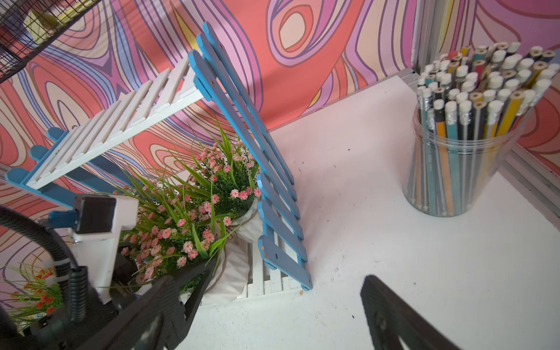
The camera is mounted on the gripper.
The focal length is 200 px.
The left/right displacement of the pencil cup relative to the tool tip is 0.19 m right.
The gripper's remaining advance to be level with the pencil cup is 0.13 m.
